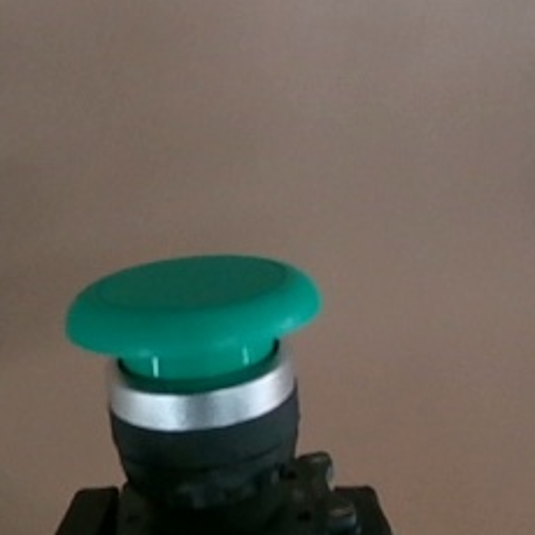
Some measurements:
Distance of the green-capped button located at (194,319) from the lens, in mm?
137
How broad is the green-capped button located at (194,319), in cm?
3.7
